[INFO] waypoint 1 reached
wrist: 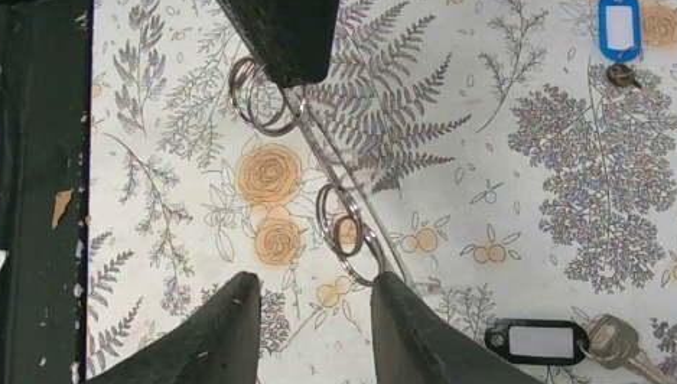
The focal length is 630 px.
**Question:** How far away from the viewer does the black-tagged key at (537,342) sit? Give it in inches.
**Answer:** ~12.1 inches.

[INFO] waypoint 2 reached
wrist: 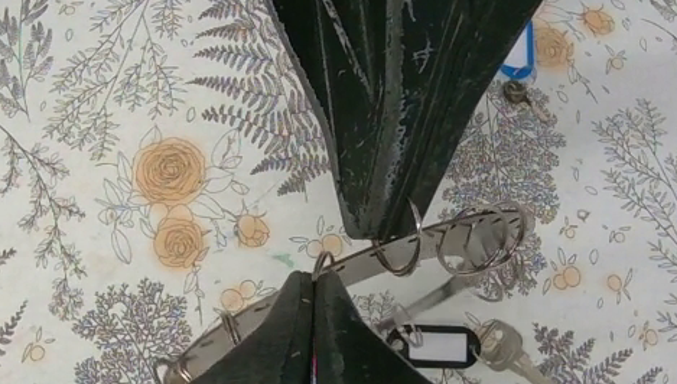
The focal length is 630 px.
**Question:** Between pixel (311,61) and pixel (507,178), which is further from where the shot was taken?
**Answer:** Pixel (507,178).

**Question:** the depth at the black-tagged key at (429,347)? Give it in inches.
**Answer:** ~12.7 inches.

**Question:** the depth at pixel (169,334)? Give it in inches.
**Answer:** ~12.5 inches.

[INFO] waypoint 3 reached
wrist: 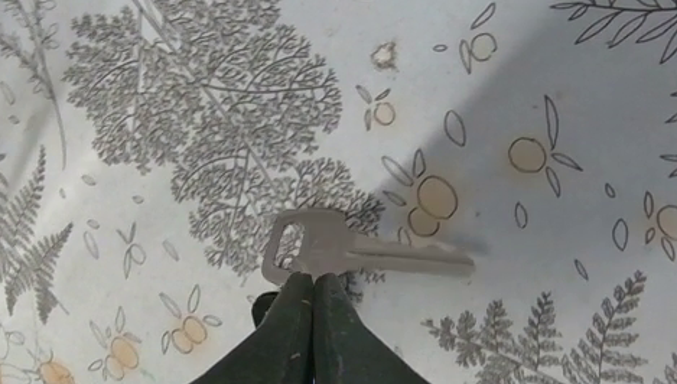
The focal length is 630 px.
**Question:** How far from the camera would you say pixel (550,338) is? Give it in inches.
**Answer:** ~6.0 inches.

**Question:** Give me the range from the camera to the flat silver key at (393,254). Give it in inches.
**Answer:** ~6.5 inches.

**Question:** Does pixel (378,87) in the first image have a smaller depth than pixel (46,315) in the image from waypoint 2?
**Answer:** No.

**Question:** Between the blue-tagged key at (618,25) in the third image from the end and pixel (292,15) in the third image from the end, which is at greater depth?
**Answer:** The blue-tagged key at (618,25) in the third image from the end.

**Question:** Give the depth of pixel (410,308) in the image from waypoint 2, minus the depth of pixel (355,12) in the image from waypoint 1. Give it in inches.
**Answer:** -2.8 inches.

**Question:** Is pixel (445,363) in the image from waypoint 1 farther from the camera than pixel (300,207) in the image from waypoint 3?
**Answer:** No.

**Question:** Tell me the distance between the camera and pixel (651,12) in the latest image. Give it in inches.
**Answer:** ~5.0 inches.

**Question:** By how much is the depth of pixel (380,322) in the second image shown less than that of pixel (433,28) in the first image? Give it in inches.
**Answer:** 2.2 inches.

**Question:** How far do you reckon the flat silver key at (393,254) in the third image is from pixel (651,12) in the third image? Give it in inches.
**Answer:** ~3.2 inches.

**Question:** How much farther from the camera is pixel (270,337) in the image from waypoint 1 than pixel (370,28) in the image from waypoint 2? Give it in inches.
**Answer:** 7.6 inches.

